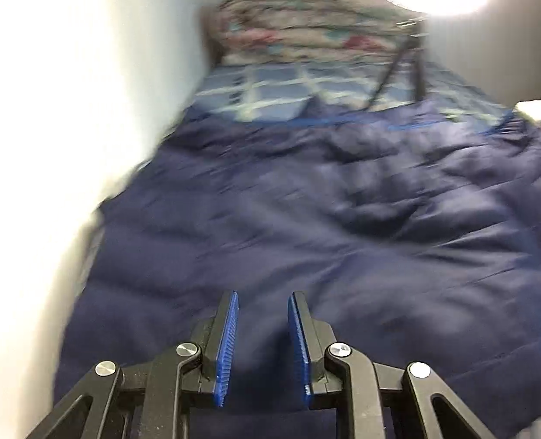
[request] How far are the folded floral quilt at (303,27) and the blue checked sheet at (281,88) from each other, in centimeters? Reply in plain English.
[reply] ~37.8 centimetres
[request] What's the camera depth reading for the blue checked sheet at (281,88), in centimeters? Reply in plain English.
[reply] The blue checked sheet at (281,88) sits about 50.9 centimetres away.
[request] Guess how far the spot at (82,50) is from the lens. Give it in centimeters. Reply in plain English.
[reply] The camera is 19.4 centimetres from the spot at (82,50).
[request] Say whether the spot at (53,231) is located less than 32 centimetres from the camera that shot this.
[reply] Yep
